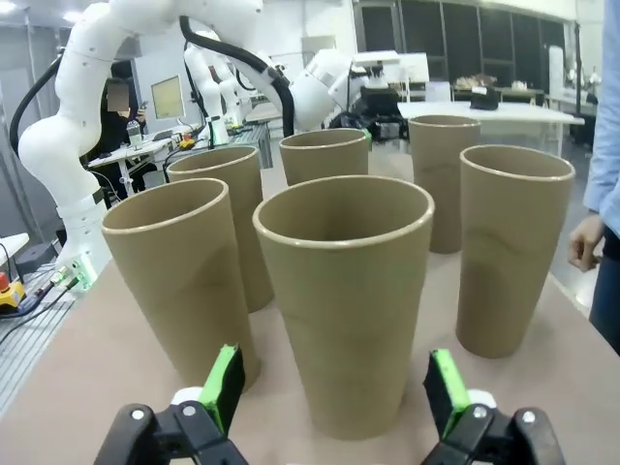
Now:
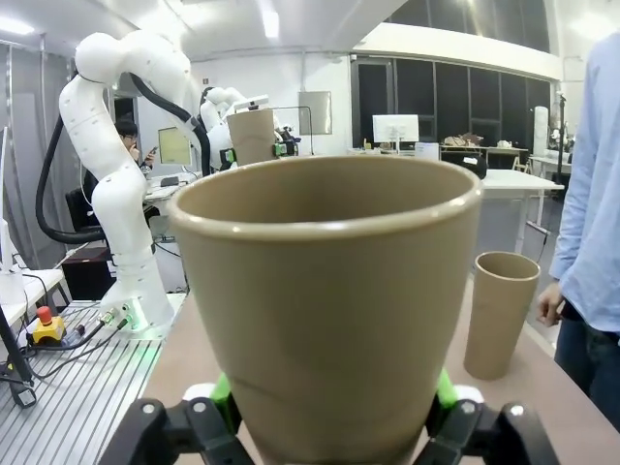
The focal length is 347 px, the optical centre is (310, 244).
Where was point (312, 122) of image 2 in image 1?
hidden
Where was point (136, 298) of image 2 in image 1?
[84, 254]
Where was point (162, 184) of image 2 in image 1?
[155, 138]
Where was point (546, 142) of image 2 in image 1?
[563, 83]
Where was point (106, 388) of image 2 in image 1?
hidden
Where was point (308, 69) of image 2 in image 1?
[309, 13]
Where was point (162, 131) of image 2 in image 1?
[154, 86]
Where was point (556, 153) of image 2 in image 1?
[573, 92]
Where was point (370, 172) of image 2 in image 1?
moved
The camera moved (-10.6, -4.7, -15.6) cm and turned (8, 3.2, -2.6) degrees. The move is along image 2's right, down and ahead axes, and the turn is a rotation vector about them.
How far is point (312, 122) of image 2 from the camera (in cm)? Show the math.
In image 1: hidden, so can't triangulate
Depth ≈ 584.3 cm
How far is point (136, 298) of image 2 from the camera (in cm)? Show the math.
In image 1: (84, 254)
Lens distortion: too large to triangulate
Depth ≈ 77.3 cm
